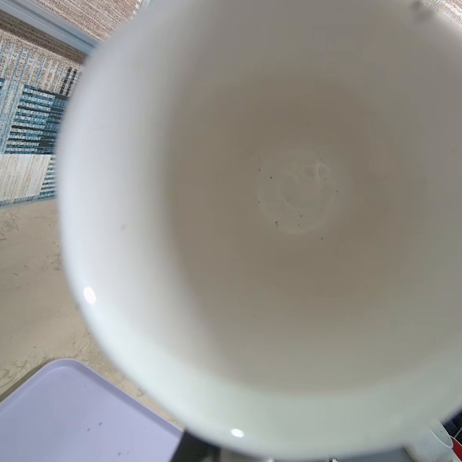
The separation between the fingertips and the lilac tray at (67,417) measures 40.9 centimeters.
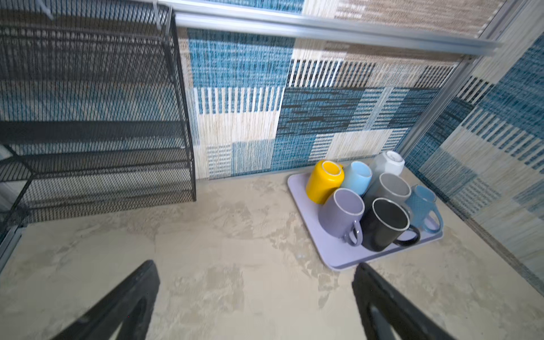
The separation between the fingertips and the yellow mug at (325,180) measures 43.1 centimeters.
